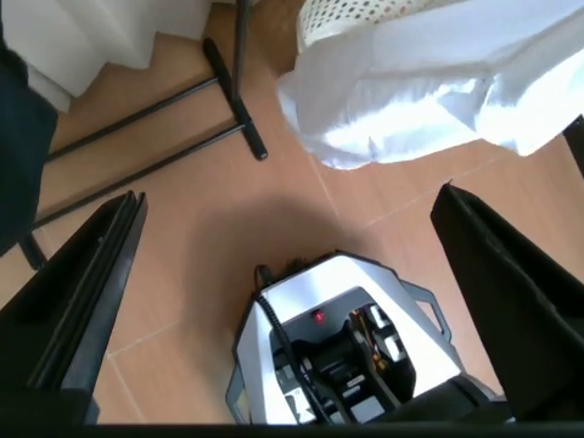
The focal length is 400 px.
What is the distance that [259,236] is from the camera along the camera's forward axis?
127.3 centimetres

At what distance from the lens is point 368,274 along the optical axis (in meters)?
1.072

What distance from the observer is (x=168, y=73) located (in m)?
1.216

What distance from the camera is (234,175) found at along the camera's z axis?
125.5 centimetres

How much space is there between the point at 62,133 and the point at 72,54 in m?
0.340

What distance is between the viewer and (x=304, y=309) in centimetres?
104.4

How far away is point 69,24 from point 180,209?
0.583 m

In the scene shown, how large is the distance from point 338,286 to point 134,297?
65.1cm

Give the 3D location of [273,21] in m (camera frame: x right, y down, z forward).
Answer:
(-0.063, -0.618, 1.244)

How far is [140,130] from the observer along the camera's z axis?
121.4 cm

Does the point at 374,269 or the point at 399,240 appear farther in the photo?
the point at 399,240

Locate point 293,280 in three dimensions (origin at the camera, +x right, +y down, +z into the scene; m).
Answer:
(0.000, 0.160, 1.039)

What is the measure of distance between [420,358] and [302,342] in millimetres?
317

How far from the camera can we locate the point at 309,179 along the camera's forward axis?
1.279 meters

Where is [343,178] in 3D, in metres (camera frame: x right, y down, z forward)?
(0.158, -0.129, 1.288)

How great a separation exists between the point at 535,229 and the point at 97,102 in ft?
4.794

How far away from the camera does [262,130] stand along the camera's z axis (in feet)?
4.121

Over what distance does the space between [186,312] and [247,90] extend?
0.729 metres

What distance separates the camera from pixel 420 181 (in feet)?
4.317
